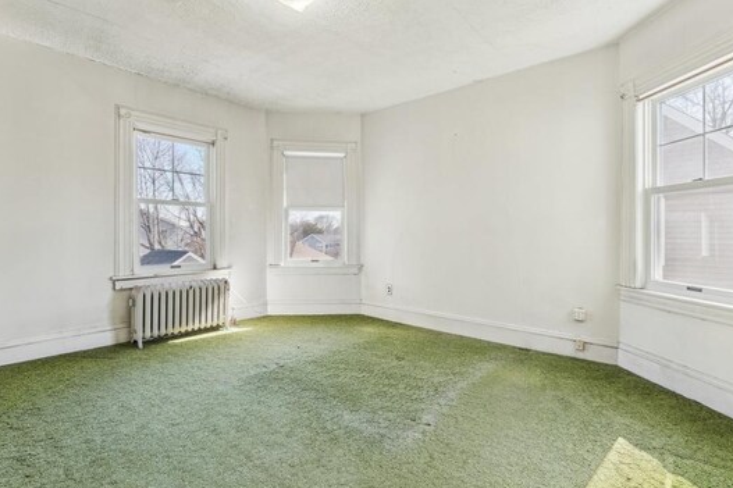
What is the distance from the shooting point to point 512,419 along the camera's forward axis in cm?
226

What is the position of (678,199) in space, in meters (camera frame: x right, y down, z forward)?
(2.23, -0.32, 2.79)

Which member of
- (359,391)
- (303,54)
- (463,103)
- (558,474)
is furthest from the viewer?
(463,103)

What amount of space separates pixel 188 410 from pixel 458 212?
312 centimetres

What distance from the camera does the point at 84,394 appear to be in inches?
104

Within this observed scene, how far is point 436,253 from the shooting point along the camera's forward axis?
4456mm

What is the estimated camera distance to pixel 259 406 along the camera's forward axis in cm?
243

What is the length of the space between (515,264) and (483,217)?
0.59 metres

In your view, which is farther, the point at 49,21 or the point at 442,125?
the point at 442,125

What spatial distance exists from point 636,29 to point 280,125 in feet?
12.5

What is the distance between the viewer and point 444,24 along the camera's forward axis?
9.64ft

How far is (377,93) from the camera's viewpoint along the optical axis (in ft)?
14.5

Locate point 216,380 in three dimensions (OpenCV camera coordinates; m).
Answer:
(-1.11, 1.01, 2.89)

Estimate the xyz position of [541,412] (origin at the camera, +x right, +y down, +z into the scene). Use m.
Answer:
(1.07, 1.02, 2.36)

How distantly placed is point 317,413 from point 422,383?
858 millimetres

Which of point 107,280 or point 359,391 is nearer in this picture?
point 359,391

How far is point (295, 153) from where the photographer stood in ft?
17.0

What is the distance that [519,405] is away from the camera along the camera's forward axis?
96.6 inches

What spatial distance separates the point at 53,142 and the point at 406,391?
3646 mm

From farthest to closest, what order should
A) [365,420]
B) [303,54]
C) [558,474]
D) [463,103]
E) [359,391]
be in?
[463,103], [303,54], [359,391], [365,420], [558,474]

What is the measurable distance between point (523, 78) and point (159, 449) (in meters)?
4.05

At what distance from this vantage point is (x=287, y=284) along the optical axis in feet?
16.9

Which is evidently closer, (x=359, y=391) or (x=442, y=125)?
(x=359, y=391)
